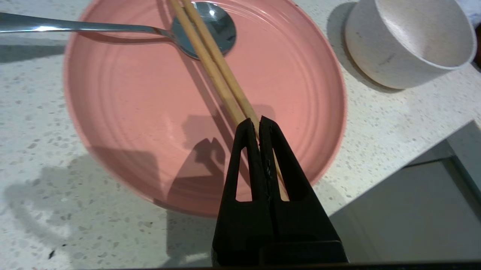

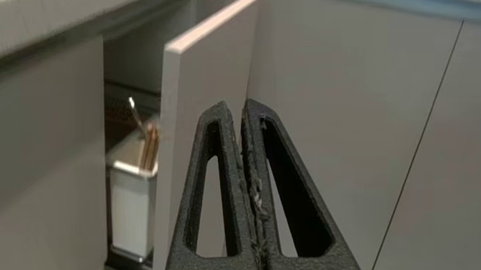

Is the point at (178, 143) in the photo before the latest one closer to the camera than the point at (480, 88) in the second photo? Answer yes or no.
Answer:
yes
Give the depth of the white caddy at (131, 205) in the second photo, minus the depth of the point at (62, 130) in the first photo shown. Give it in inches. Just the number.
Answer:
19
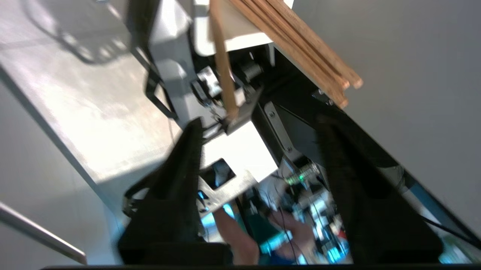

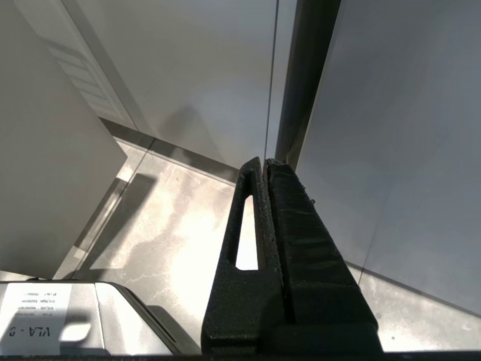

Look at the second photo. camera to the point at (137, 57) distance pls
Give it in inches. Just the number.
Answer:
32
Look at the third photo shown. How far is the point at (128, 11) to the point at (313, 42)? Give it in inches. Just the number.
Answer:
28
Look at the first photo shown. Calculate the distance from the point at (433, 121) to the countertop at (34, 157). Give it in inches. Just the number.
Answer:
14
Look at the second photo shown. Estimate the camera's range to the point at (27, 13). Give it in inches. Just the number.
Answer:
13
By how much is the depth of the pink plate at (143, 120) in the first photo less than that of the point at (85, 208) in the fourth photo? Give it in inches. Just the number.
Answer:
20
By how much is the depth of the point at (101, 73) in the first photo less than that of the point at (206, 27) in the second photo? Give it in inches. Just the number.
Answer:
15
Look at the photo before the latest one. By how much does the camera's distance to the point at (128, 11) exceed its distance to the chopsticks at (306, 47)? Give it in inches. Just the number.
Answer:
21
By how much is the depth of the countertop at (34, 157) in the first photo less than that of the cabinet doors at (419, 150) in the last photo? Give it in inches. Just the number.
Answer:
5
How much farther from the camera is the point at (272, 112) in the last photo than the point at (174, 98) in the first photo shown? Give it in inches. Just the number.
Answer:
12
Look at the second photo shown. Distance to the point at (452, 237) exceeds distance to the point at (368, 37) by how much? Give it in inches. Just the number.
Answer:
5
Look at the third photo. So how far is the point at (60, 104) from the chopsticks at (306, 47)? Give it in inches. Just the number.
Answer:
35
